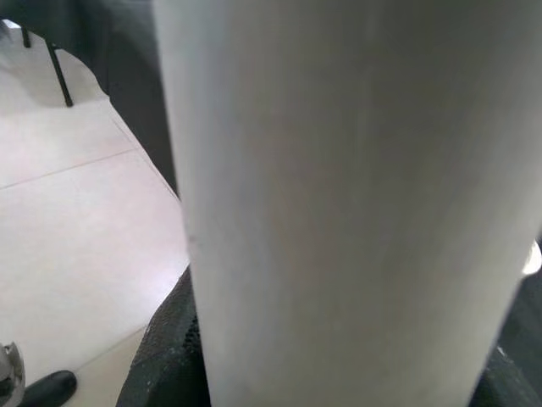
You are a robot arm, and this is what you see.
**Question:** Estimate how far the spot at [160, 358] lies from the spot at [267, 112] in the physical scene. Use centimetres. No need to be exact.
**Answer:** 5 cm.

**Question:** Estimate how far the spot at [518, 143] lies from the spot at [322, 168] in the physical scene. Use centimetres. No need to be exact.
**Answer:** 3 cm.

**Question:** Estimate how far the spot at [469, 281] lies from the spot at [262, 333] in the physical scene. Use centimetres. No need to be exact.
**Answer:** 3 cm.

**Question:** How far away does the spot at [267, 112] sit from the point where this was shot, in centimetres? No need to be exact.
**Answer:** 4 cm.

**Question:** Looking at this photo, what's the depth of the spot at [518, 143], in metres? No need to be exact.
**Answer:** 0.05 m.

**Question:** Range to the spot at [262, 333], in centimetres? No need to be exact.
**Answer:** 6 cm.

